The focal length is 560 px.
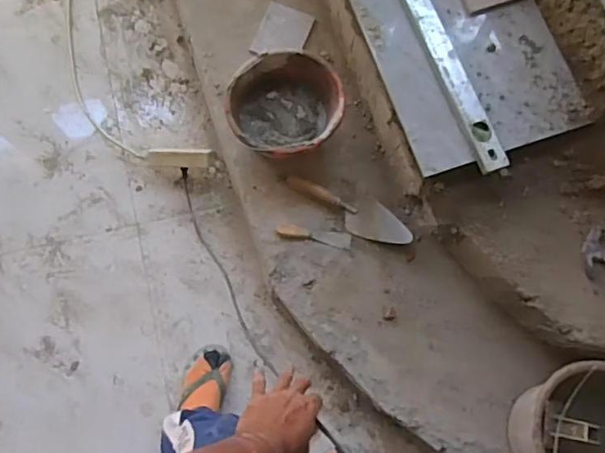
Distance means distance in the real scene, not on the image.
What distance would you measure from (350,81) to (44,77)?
2.598 feet

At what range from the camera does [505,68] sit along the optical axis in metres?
1.14

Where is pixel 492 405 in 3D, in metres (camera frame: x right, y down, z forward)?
(0.398, 0.375, 1.221)

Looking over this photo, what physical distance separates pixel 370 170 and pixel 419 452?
67.3cm

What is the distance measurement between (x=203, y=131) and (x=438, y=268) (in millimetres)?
684

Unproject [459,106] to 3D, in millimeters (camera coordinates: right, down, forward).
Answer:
(301, -234, 1098)

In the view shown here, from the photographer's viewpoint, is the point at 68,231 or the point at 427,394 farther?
the point at 68,231

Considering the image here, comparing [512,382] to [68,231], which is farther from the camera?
[68,231]

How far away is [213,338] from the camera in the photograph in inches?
54.19

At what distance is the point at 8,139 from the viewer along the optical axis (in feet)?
4.60

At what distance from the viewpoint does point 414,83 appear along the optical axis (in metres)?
1.10

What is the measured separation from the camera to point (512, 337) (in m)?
1.24

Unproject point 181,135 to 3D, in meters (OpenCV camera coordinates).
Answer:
(-0.321, -0.244, 1.470)

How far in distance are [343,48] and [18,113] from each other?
0.84 meters

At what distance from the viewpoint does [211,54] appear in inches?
51.94

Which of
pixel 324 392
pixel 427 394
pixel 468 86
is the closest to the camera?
pixel 468 86

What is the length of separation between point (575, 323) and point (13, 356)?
1.23 meters

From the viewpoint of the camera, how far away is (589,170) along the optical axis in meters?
1.18

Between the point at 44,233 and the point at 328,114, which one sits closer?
the point at 328,114

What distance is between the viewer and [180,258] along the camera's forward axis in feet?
4.60

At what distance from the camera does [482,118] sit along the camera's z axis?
109.1cm

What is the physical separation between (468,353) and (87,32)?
4.116 ft

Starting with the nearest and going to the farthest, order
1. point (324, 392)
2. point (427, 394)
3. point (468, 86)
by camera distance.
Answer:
point (468, 86)
point (427, 394)
point (324, 392)
